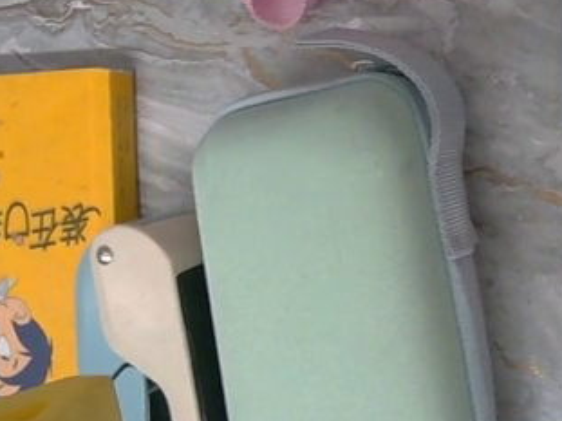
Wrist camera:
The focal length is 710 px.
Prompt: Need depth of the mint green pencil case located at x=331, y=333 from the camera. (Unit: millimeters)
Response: 184 mm

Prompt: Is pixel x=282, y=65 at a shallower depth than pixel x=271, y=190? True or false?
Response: false

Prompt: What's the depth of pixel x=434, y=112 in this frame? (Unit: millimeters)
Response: 175 mm

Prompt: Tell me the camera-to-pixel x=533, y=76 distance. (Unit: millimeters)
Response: 197 mm

